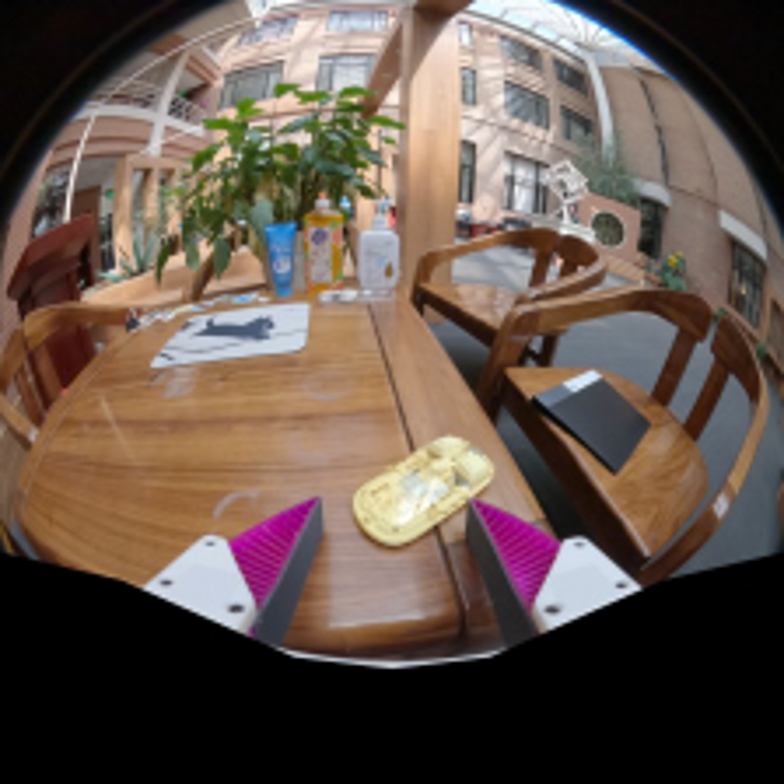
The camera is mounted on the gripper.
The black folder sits 57.6 centimeters from the camera.
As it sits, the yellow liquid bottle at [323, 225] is 16.9 centimeters tall.
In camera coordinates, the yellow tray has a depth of 21.0 centimeters.
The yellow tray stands 2.1 centimeters high.
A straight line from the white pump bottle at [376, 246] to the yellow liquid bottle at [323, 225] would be 11.7 centimeters long.
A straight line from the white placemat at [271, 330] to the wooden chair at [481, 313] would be 76.6 centimeters long.
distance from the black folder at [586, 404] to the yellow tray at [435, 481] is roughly 54.0 centimeters
